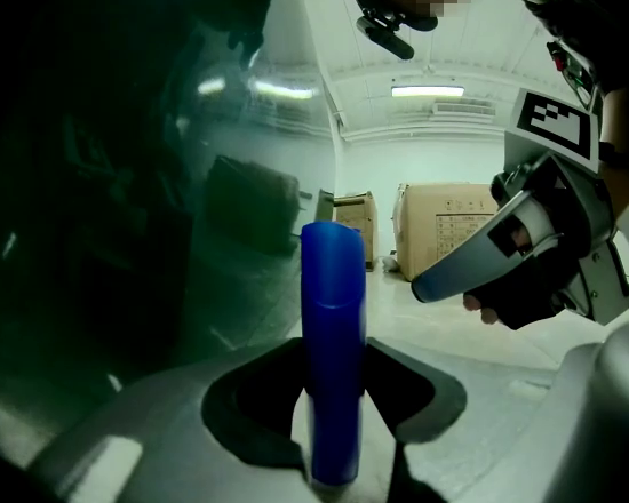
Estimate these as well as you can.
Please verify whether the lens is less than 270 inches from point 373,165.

yes

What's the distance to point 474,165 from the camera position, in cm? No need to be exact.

around 237 centimetres

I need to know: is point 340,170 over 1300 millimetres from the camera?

yes

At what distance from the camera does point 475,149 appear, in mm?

around 2322 millimetres

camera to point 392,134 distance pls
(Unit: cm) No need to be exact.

around 283 centimetres

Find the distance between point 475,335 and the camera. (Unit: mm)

around 214 millimetres

